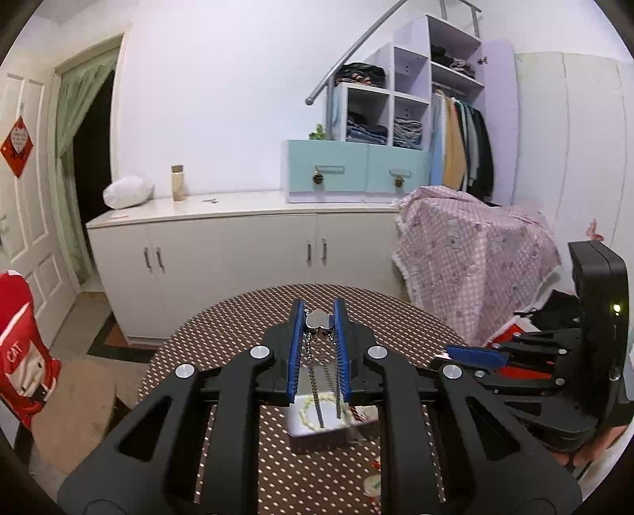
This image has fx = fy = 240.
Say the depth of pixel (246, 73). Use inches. 43.4 inches
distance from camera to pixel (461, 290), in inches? 30.6 inches
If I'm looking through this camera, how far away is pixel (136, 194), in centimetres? 104.8 centimetres
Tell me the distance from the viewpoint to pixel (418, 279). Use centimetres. 111.4 centimetres
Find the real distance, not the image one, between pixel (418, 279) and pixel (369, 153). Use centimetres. 64.4 centimetres
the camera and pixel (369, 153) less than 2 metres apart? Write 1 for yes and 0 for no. 1
